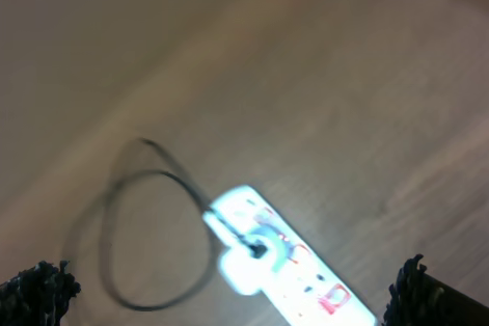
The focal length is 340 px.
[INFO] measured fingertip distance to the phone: 28 cm.
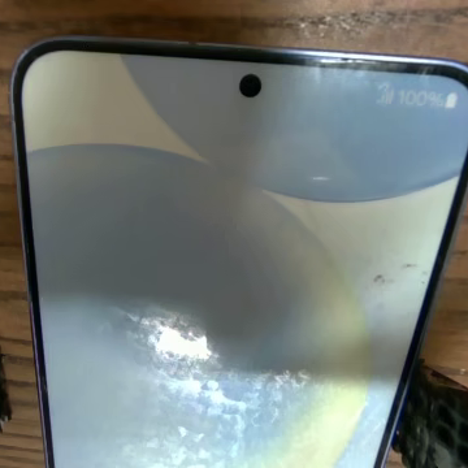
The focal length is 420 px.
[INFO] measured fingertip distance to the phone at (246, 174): 5 cm.
